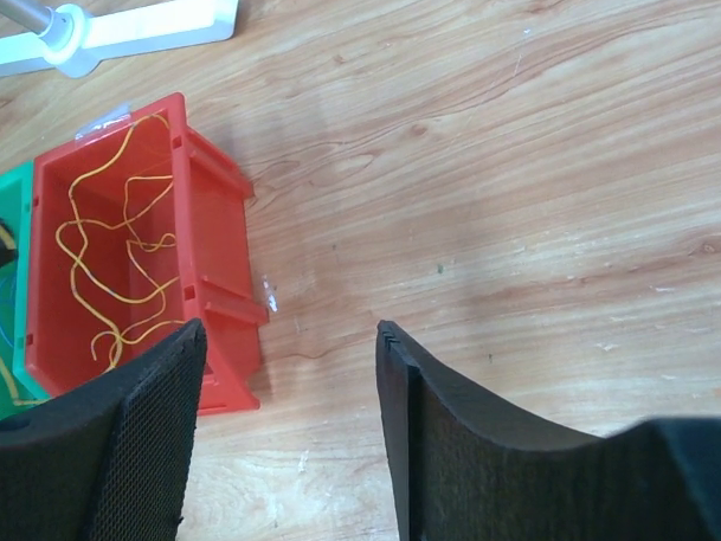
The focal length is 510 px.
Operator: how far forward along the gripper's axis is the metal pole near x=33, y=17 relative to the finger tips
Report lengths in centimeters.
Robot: 34.5 centimeters
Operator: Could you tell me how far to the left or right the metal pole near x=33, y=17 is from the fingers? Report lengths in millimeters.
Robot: left 226 millimeters
